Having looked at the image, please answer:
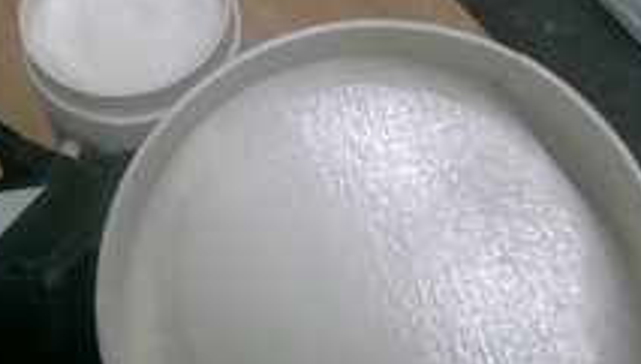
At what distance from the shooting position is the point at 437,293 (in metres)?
0.077

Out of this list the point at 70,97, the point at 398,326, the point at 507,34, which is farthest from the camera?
the point at 507,34

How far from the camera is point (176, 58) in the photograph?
0.176 metres

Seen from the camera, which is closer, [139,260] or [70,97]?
[139,260]

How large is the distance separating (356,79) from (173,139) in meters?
0.024

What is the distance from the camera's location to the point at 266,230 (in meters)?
0.078

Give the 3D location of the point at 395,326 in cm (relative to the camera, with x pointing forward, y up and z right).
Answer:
(7.6, -1.6, 0.9)

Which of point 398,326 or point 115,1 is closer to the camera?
point 398,326

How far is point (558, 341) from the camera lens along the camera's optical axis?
0.076m

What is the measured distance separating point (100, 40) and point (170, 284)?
119 millimetres

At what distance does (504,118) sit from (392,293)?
26mm

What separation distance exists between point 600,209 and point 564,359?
0.061 feet

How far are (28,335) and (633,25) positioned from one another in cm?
148.5

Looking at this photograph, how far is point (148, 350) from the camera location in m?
0.073

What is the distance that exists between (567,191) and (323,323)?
0.034m

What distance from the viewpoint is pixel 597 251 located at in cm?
7.9

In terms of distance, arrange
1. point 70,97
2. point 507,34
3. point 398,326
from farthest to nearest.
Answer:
point 507,34
point 70,97
point 398,326

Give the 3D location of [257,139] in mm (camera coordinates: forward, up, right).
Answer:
(81, 5, -8)

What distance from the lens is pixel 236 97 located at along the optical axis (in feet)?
0.269

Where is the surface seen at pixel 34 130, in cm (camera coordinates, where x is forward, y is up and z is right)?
(43.0, 3.4, -19.0)

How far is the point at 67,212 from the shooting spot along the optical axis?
3.08 inches

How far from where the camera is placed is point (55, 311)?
0.068 m

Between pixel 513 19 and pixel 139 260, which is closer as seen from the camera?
pixel 139 260
